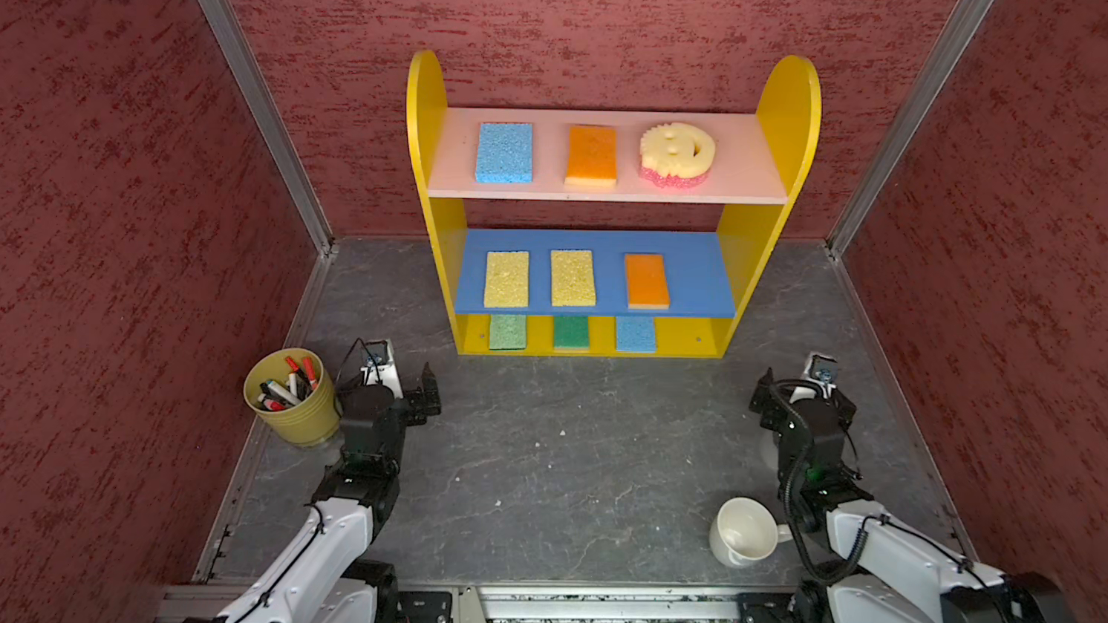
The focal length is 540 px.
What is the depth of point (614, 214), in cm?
121.5
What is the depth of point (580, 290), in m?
0.942
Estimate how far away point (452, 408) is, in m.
0.972
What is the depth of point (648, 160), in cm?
72.3
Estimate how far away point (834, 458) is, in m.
0.664
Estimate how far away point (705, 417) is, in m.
0.961
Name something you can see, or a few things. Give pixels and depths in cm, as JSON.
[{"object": "tan sponge", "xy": [647, 276], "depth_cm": 97.0}, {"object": "tan sponge green scrub back", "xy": [572, 332], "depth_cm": 104.4}]
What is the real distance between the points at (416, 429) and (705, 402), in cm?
51.8
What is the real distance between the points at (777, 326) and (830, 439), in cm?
47.6
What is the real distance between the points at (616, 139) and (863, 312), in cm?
75.4
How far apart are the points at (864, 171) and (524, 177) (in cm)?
80.6
